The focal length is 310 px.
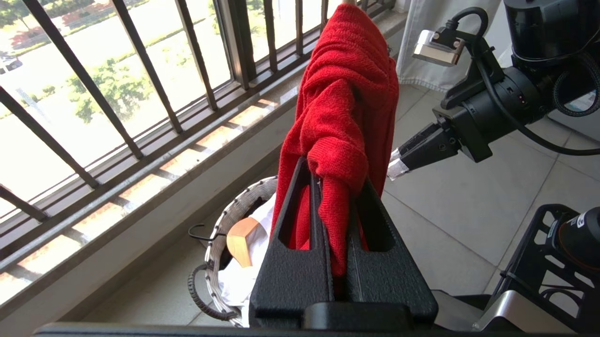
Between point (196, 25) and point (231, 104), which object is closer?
point (196, 25)

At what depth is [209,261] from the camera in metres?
0.669

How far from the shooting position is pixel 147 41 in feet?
2.283

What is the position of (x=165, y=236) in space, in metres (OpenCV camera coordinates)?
(-0.431, 0.203, 0.971)

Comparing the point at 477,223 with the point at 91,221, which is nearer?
the point at 91,221

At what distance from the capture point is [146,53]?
0.680 m

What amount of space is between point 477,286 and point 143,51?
1141mm

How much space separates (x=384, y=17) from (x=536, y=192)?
0.950m

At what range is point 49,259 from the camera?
28.40 inches

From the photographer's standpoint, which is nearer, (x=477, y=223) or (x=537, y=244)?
(x=537, y=244)

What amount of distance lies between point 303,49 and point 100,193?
0.797 meters

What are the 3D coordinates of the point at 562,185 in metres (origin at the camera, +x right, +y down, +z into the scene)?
(1.014, 0.048, 1.164)

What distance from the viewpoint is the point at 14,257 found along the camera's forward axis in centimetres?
70.7

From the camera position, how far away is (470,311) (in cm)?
68.0

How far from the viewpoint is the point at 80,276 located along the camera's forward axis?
0.794 meters

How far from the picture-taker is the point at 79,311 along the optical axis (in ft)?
2.859

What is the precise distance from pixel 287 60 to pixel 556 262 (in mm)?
923
